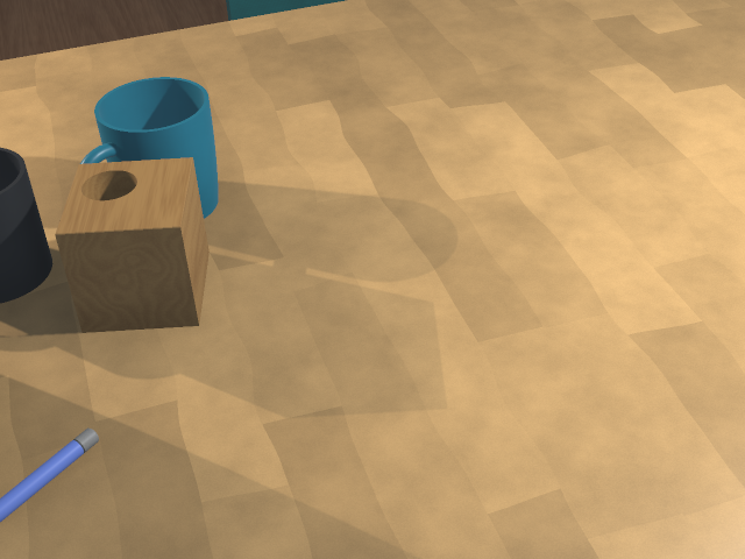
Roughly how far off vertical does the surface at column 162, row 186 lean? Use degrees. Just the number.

90

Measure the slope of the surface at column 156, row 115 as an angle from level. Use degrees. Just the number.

88

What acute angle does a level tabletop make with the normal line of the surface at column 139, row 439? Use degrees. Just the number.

90

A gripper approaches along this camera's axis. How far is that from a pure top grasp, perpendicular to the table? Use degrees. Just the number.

52

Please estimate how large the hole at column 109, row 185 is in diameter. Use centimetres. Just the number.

3.6

